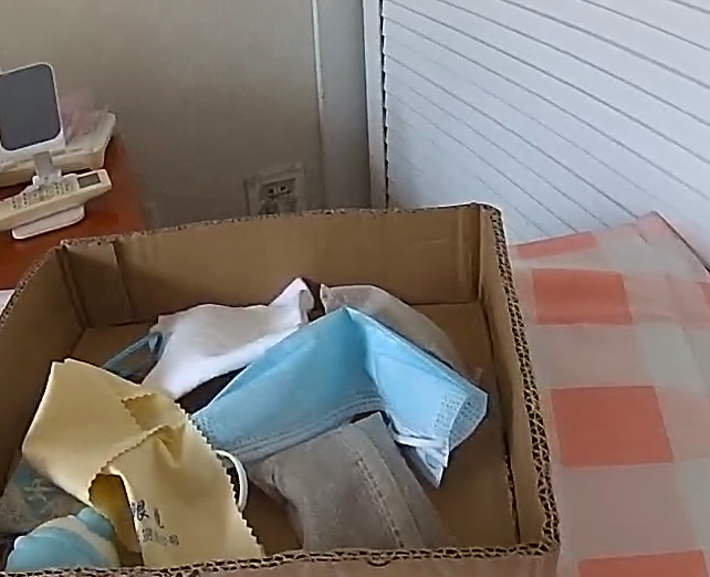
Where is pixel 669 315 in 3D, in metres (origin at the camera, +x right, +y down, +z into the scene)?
(0.186, 0.012, 0.468)

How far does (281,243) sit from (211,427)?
0.15 meters

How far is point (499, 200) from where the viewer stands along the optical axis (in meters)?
0.83

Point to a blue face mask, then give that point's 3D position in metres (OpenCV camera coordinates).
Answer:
[345,390], at (-0.004, 0.047, 0.379)

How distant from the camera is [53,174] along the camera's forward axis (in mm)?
824

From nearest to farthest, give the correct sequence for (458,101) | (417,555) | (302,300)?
1. (417,555)
2. (302,300)
3. (458,101)

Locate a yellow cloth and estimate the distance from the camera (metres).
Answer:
(113, 434), 0.353 metres

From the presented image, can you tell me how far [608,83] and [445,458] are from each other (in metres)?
0.39

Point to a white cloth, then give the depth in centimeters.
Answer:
(223,335), 40.6 centimeters

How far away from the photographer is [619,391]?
413mm

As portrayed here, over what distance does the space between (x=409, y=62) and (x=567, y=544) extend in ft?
2.40

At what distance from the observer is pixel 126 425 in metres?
0.36

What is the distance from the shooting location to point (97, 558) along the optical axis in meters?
0.29

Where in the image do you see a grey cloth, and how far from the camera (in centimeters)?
[356,490], 32.4 centimeters

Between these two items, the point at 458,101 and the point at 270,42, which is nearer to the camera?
the point at 458,101

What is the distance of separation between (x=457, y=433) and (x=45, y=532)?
0.556 feet

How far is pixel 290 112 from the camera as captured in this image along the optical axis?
1.11 metres

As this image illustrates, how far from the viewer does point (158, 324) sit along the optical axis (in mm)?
465

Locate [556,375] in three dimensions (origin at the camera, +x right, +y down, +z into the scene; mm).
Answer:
(107, 45, 429)

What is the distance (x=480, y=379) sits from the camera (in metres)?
0.41

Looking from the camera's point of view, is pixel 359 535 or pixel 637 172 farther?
pixel 637 172
